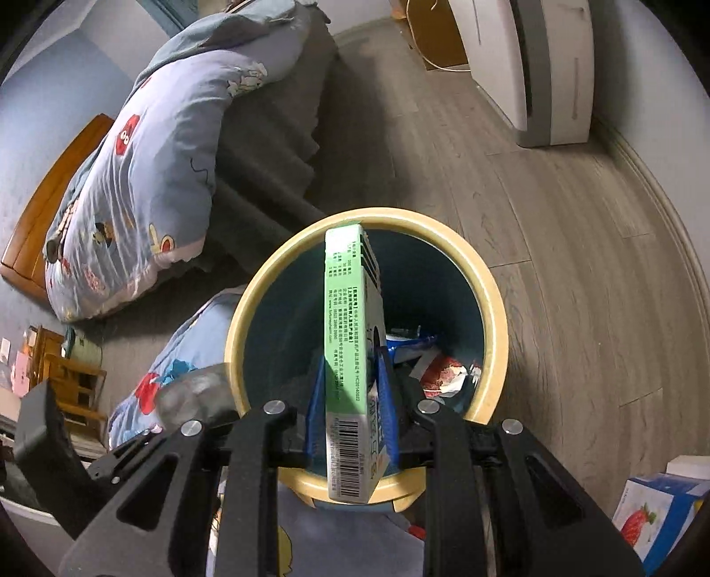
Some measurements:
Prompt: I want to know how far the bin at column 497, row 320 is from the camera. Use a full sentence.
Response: From the viewpoint of this photo, the bin at column 497, row 320 is 6.5 in away.

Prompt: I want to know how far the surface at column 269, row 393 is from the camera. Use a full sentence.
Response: From the viewpoint of this photo, the surface at column 269, row 393 is 10.7 in away.

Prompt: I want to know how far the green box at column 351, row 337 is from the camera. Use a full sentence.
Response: From the viewpoint of this photo, the green box at column 351, row 337 is 4.3 in away.

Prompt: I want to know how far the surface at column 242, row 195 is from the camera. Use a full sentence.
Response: From the viewpoint of this photo, the surface at column 242, row 195 is 15.3 in away.

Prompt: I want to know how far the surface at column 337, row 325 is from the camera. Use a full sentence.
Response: From the viewpoint of this photo, the surface at column 337, row 325 is 4.4 in away.

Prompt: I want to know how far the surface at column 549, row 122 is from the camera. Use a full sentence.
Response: From the viewpoint of this photo, the surface at column 549, row 122 is 16.6 in away.

